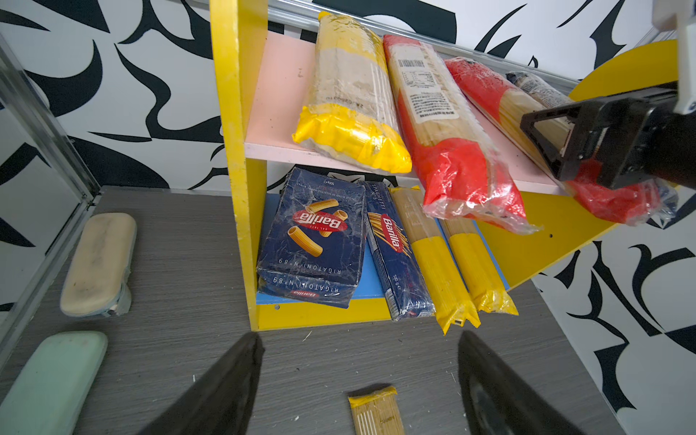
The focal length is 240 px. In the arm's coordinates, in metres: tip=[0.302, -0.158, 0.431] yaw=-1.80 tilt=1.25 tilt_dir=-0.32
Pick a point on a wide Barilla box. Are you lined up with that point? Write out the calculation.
Wide Barilla box: at (313, 251)
Spot straight below the gripper: (284, 433)
Gap right in the image ≈ -0.007 m (measured parallel to the ground, though from here the point appears right of the landing spot)
Gap up in the image ≈ 0.178 m
Image right, in the arm's axes = (cos(yaw), sin(yaw)) = (cos(-1.80), sin(-1.80)) = (-0.227, -0.974)
Image up, in the arm's axes = (-sin(yaw), cos(yaw)) = (0.974, -0.227)
Move = gap right * image right + gap up * image up = -0.007 * (-0.227, -0.974) + 0.178 * (0.974, -0.227) = (0.175, -0.034) m
Target = tip + move = (0.302, -0.158) + (0.175, -0.034) = (0.477, -0.192) m
Length of the move = sqrt(0.175^2 + (-0.034)^2) = 0.178 m
Lined up (within 0.02 m)? 0.178 >= 0.02, so no
